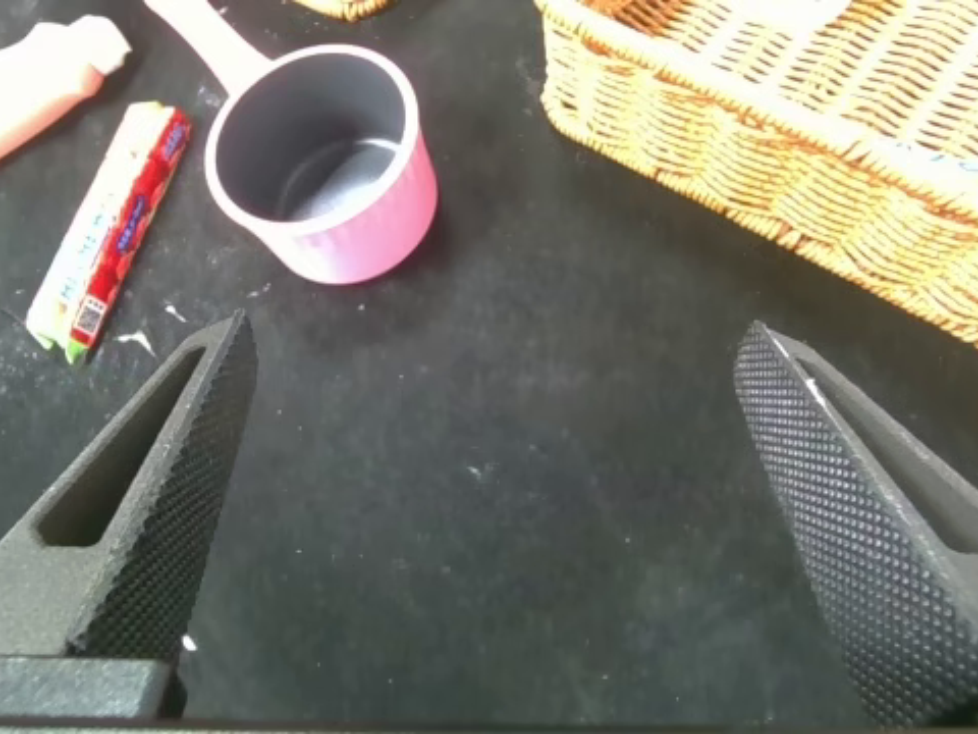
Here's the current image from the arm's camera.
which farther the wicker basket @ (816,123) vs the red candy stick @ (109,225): the red candy stick
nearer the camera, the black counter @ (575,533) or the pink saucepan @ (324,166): the black counter
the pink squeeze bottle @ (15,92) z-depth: 34.9 centimeters
